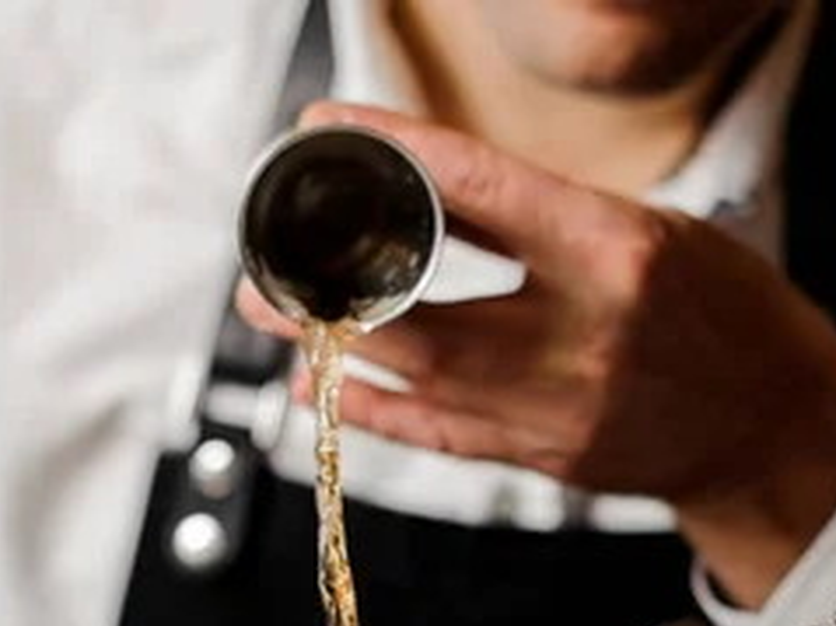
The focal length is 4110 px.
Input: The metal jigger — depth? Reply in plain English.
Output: Maybe 1.06 meters.
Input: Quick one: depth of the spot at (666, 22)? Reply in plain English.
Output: The camera is 1.41 meters from the spot at (666, 22).
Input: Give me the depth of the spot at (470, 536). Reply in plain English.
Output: Close to 1.36 meters.
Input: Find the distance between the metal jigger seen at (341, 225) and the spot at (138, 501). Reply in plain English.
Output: Straight line: 0.36 meters.
